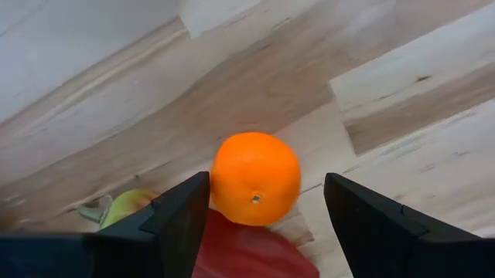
To center the small orange on the tool axis, the gripper moves 0.7 cm to the left and 0.7 cm up.
